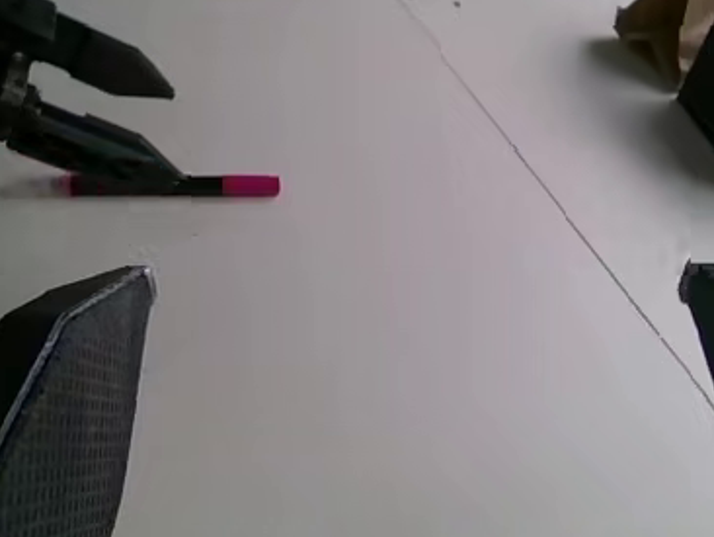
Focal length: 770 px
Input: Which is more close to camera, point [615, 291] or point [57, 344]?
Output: point [57, 344]
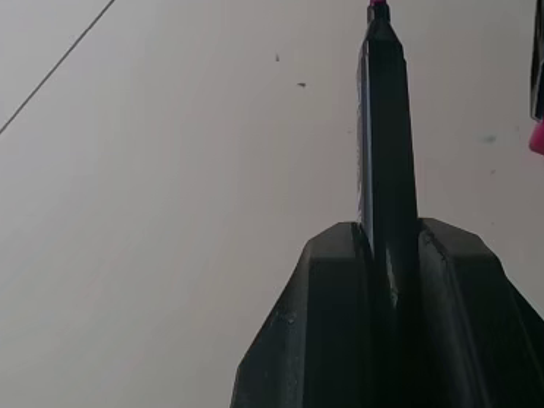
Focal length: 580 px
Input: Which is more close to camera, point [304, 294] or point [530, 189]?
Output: point [304, 294]
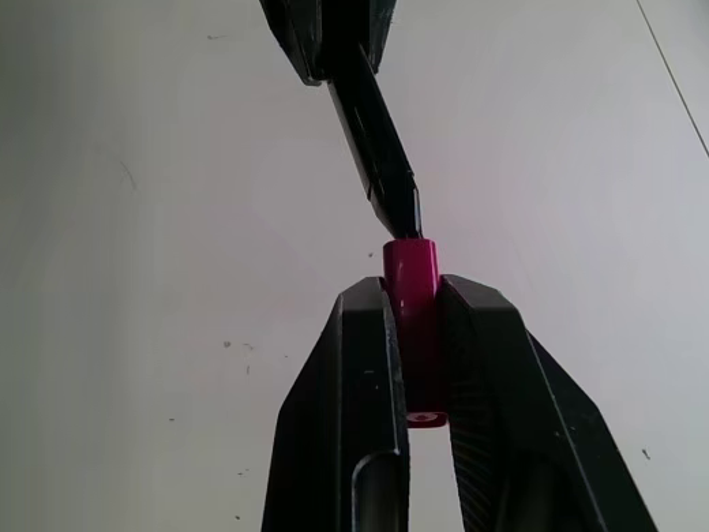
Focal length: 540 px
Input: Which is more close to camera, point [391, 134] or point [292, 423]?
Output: point [292, 423]
